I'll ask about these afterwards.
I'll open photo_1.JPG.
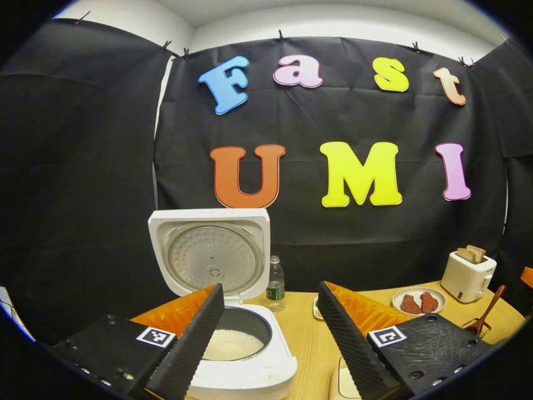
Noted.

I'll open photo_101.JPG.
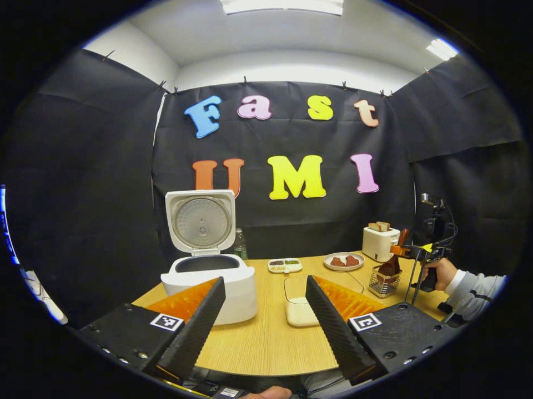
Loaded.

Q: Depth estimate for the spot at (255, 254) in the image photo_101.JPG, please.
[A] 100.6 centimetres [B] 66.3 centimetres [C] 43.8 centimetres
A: A
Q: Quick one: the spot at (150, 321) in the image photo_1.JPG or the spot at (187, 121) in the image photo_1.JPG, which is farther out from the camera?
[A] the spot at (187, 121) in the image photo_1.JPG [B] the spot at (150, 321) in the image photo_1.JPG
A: A
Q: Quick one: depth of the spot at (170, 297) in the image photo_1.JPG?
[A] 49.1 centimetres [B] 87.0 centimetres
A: B
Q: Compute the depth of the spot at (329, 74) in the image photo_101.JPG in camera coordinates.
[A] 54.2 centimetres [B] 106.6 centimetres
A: B
